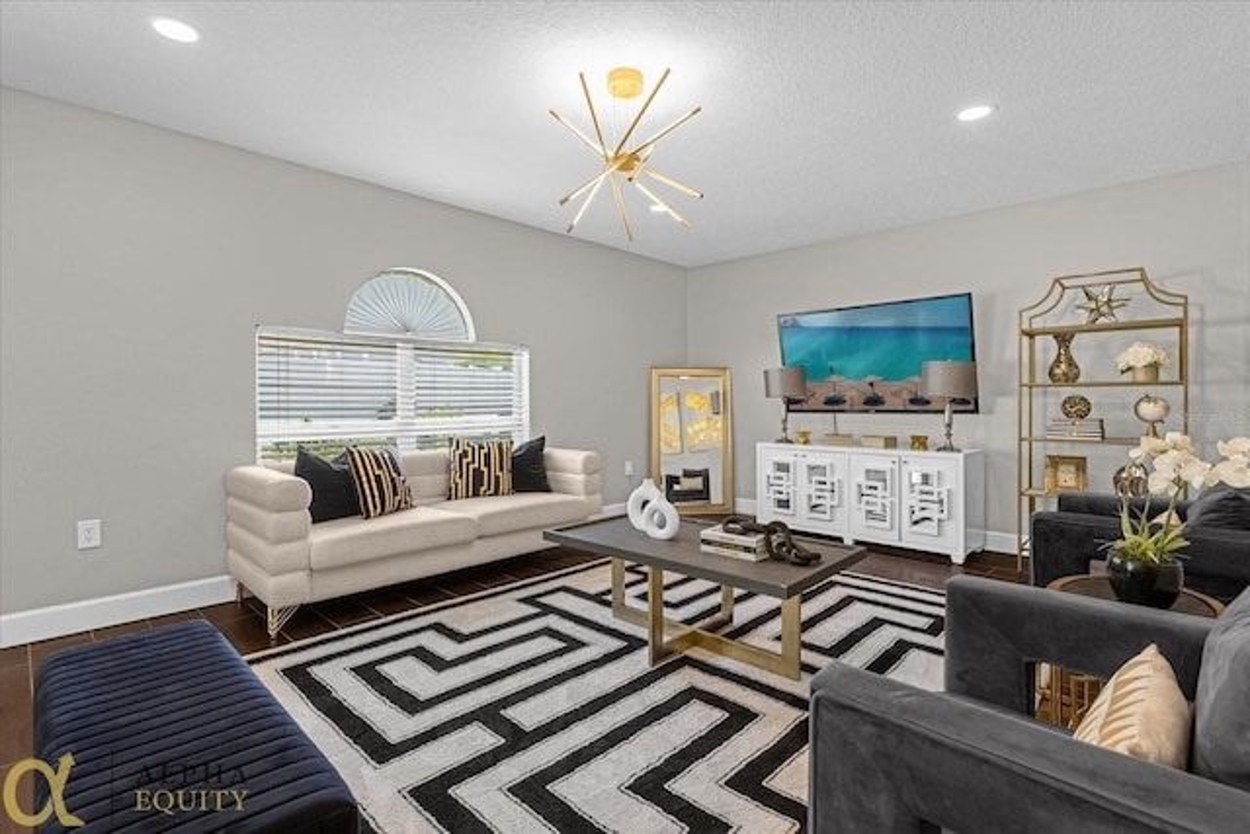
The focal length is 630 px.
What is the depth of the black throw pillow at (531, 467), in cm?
436.7
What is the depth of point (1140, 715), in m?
1.016
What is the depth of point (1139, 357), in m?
3.656
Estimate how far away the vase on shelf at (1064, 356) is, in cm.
402.0
